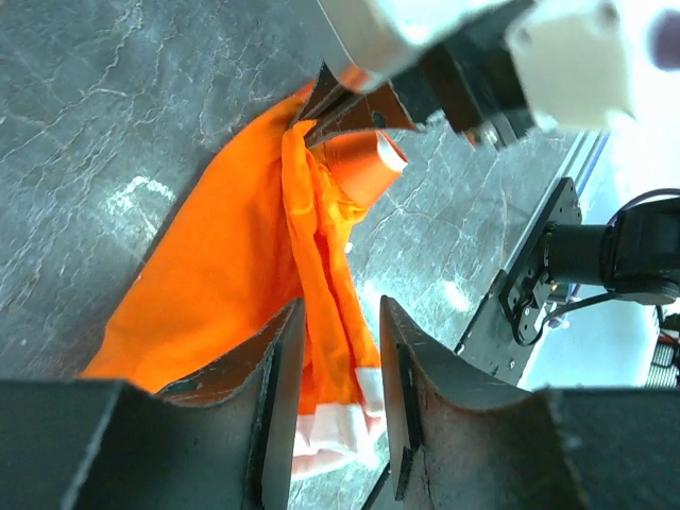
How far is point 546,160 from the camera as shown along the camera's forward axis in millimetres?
462

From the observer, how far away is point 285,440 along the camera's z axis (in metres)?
0.098

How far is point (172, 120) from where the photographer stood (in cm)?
19.0

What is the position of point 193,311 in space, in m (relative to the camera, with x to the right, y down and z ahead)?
(-0.064, 0.023, 0.175)

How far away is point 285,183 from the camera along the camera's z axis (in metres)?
0.192

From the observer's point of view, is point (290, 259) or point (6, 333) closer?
point (6, 333)

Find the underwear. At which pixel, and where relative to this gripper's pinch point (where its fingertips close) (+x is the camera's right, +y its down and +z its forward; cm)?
(234, 255), offset (-4.9, -1.9, 4.0)

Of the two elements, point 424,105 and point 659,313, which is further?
point 659,313

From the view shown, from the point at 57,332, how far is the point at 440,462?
16.6 cm

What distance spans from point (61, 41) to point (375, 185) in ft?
0.499

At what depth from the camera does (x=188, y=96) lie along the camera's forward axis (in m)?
0.193

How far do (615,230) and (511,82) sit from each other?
0.343 meters

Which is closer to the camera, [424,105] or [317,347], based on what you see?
[424,105]

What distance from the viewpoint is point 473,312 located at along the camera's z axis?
374 mm

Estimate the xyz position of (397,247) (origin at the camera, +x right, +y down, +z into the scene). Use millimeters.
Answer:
(37, -7, 300)

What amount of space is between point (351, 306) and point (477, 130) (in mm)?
85

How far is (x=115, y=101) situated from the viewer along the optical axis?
173 millimetres

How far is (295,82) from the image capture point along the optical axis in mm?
233
